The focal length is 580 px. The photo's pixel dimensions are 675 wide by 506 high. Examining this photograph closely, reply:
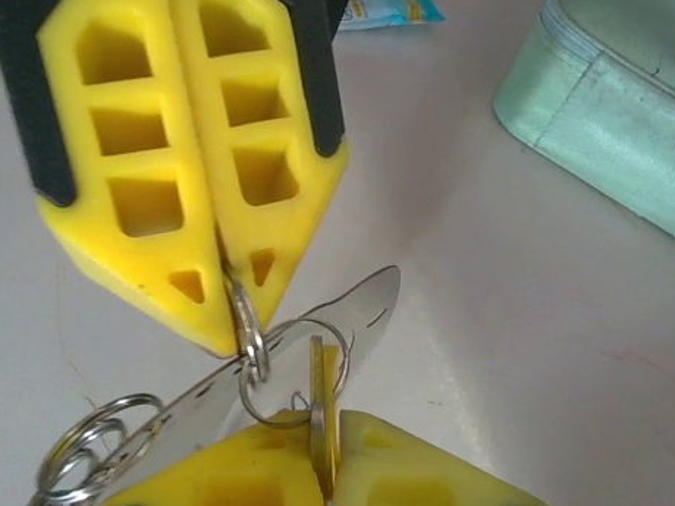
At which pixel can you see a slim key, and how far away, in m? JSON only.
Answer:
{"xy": [322, 417], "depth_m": 0.081}

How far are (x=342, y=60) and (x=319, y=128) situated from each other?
0.355 metres

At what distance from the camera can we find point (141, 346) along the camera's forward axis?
0.282 metres

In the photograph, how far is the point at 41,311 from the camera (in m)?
0.281

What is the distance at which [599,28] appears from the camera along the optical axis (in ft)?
1.177

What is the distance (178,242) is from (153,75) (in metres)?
0.026

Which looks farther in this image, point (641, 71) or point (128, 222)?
point (641, 71)

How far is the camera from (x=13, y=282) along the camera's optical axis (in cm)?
28.5

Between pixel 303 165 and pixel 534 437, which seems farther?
pixel 534 437

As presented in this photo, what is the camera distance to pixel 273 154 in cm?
9.8

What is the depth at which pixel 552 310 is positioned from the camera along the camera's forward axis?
346 millimetres

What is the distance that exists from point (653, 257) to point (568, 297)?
8.1 cm

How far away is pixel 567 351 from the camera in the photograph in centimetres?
33.2

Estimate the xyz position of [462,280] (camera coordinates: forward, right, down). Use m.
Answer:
(0.343, 0.074, 0.016)

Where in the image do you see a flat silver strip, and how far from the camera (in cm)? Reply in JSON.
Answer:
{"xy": [344, 311], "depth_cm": 31.5}

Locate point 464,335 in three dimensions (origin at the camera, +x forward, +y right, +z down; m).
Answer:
(0.323, 0.070, 0.045)

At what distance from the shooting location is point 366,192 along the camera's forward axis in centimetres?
36.5

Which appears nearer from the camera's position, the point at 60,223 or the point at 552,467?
the point at 60,223

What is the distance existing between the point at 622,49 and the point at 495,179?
0.359 ft
